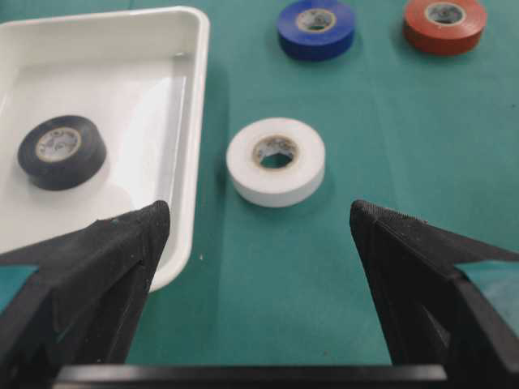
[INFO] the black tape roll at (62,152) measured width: 2.5 inches
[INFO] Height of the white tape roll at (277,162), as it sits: 0.8 inches
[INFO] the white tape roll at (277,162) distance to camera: 16.3 inches
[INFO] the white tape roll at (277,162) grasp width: 2.9 inches
